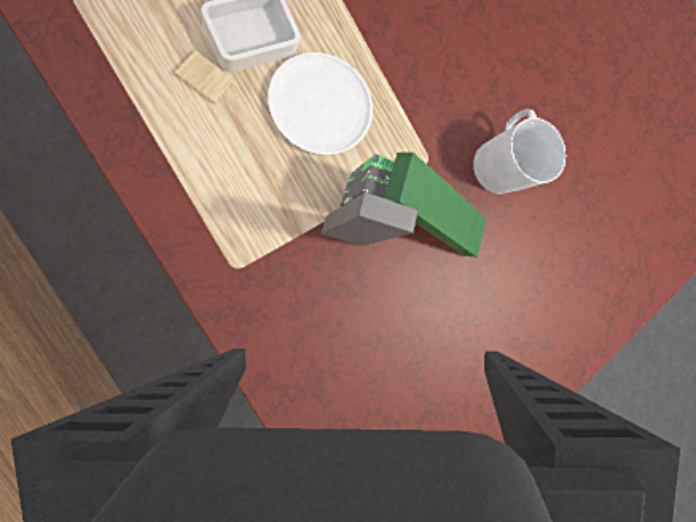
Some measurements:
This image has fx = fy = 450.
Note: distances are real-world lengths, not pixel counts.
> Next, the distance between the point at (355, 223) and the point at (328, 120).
211 mm
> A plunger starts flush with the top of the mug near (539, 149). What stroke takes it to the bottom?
97 mm
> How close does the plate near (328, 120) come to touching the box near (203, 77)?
45 mm
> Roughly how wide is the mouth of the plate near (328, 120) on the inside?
142 mm
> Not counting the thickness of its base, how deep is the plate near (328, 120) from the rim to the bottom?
9 mm
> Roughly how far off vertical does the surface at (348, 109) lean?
90 degrees
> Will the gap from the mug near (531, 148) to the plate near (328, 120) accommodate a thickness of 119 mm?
yep
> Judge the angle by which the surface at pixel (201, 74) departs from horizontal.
0 degrees
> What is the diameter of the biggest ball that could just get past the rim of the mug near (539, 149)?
92 mm
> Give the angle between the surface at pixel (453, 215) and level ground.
33 degrees
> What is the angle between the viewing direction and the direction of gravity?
16 degrees
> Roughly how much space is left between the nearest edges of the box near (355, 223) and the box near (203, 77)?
206 mm
